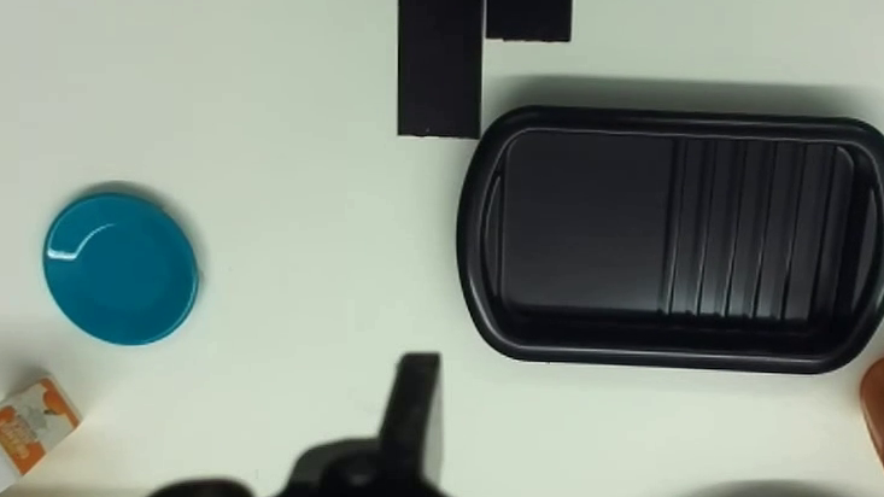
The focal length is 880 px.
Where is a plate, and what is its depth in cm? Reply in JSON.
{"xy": [118, 256], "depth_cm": 56.2}
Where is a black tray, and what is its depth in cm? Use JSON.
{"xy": [680, 238], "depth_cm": 53.8}
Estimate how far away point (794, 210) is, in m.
0.529
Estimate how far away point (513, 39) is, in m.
0.515
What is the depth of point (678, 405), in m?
0.572
